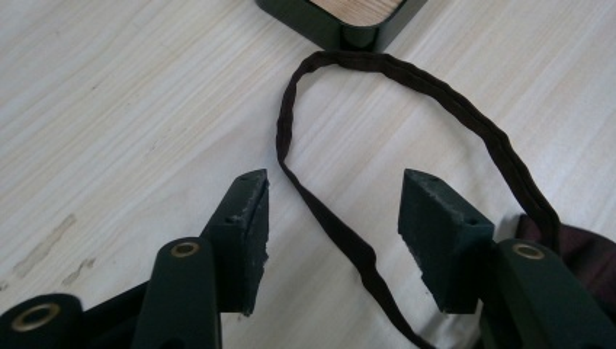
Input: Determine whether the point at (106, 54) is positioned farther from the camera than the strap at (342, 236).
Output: yep
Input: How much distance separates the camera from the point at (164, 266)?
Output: 0.062 metres
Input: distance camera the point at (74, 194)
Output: 0.171 metres
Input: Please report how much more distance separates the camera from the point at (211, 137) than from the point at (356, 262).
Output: 0.023 metres
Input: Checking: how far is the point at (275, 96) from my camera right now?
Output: 0.182 metres
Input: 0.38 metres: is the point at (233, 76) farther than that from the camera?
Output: nope
